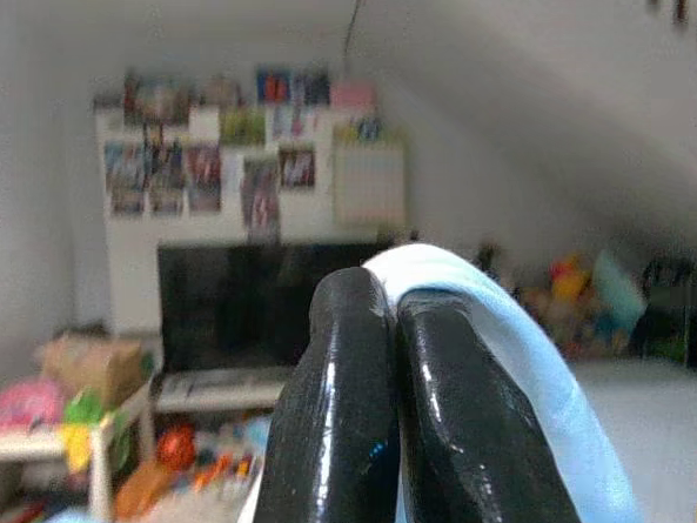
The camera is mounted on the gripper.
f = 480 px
<question>How far away from the viewer does the point at (436, 361) sit, in metres? Number only.</question>
<answer>0.066</answer>
<question>How far do you reckon the point at (623, 480) is from the point at (436, 361), in metres? Number only.</question>
<answer>0.061</answer>
<question>Determine whether the point at (444, 371) is positioned farther from the camera than the point at (414, 295). True or false?</question>
<answer>false</answer>
<question>Can you tell me whether the point at (589, 446) or the point at (374, 411) is closer to the camera?</question>
<answer>point at (374, 411)</answer>
<question>I'd like the distance from the camera to the point at (623, 480). In metres, please. Number only.</question>
<answer>0.095</answer>
<question>Depth reading at the point at (497, 303), in metres? Number only.</question>
<answer>0.090</answer>
